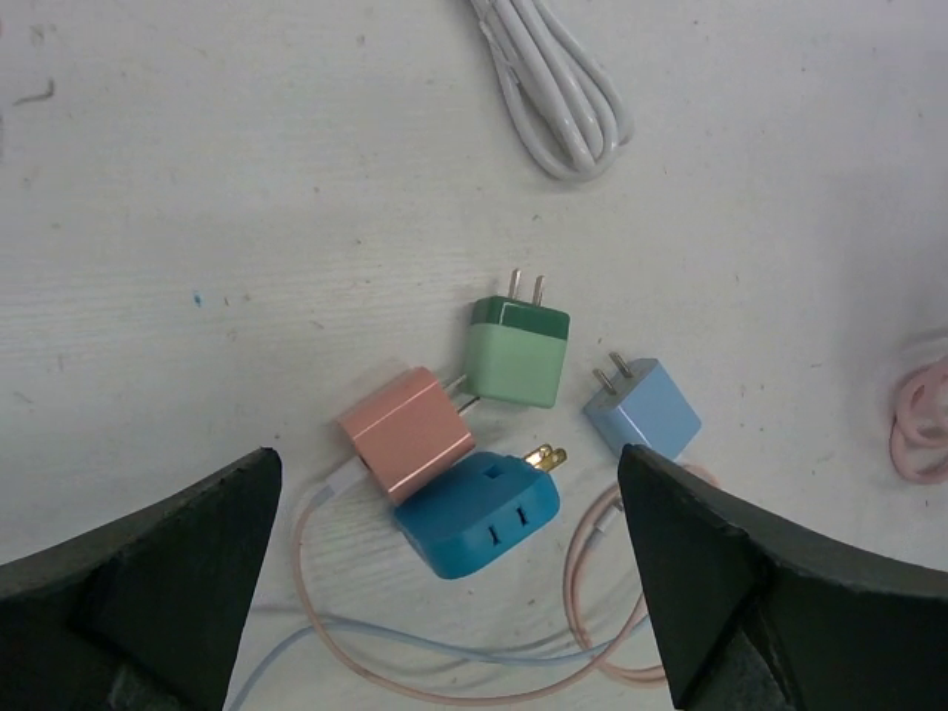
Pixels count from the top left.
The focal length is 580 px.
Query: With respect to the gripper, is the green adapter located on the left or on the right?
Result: Right.
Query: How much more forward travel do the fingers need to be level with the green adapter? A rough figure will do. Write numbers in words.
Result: Eighty-eight millimetres.
